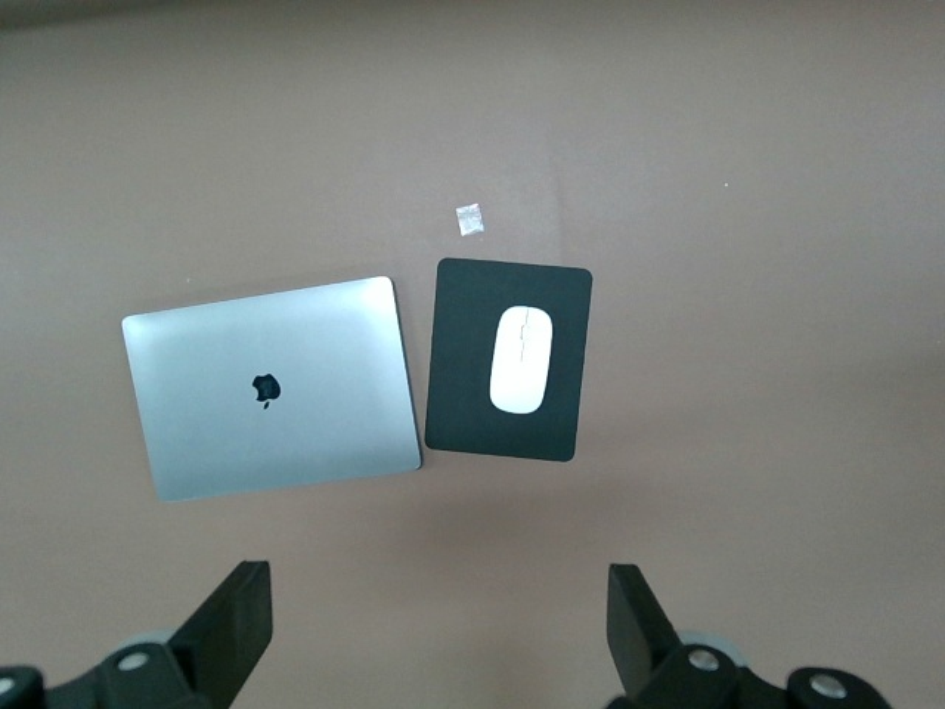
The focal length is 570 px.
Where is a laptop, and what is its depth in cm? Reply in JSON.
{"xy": [270, 386], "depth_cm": 60.3}
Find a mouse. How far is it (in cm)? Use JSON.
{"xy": [521, 359], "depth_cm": 60.7}
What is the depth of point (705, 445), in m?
0.611
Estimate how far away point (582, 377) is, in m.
0.610
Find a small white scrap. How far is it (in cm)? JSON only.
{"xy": [470, 219], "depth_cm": 59.4}
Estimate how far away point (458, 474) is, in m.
0.626
